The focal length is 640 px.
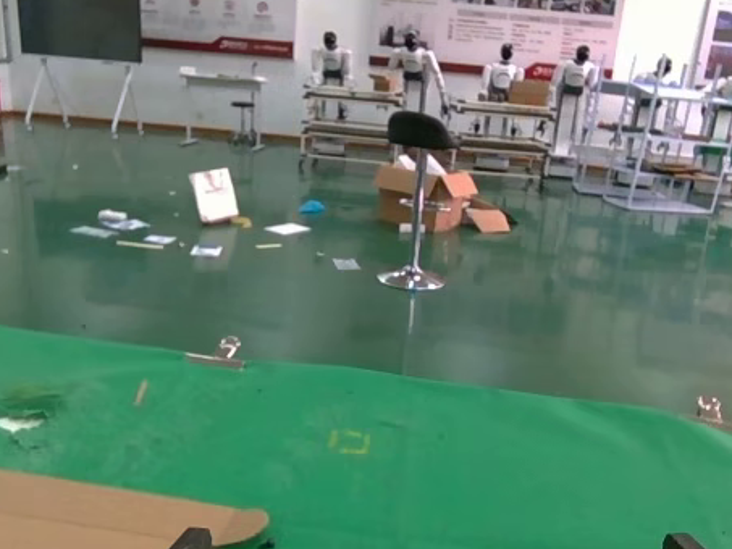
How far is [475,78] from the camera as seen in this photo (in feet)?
18.36

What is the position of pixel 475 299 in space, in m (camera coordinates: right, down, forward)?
(0.547, 0.125, 3.130)

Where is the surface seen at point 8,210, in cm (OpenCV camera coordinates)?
(-224.0, -40.1, 407.0)

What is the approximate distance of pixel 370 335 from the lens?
8.848ft

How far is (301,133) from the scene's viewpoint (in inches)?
233.54

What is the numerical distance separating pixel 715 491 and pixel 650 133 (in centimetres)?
510.0

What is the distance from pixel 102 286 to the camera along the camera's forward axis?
305.0cm

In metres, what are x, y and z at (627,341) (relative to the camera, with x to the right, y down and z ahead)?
(1.158, 0.297, 2.739)

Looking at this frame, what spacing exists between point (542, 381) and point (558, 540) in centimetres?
195.7

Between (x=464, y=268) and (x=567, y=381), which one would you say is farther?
(x=464, y=268)

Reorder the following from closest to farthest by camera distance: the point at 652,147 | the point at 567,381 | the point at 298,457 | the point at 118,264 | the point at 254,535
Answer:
the point at 254,535
the point at 298,457
the point at 567,381
the point at 118,264
the point at 652,147

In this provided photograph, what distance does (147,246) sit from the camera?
3.62m

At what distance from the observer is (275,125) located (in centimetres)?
612.4

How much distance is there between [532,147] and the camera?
539.0 cm

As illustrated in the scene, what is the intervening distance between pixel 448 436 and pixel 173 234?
3438mm

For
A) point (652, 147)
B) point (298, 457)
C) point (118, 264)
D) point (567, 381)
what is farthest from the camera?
point (652, 147)

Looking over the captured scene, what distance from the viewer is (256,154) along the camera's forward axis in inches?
236.18

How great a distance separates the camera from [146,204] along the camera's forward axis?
435.6 centimetres

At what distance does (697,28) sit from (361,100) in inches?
113.62

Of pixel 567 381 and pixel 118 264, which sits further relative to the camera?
pixel 118 264

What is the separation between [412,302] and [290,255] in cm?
89.0

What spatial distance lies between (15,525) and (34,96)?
279.09 inches

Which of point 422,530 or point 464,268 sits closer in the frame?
point 422,530
